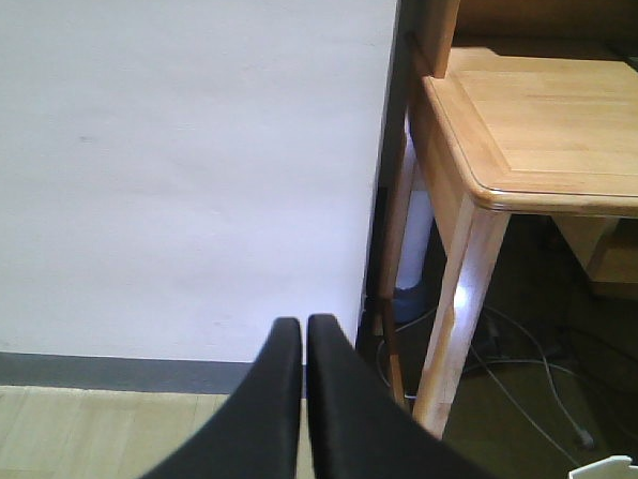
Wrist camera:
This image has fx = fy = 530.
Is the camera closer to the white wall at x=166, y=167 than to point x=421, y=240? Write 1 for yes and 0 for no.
1
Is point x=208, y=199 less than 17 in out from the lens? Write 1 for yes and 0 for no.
0
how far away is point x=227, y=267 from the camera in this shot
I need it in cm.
It's roughly 97.1 cm from the lens.
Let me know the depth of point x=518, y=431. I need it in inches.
Looks like 46.5 in.
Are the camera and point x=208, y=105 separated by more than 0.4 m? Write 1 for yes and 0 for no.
1
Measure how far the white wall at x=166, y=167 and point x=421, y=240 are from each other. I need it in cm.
About 65.9 cm apart.
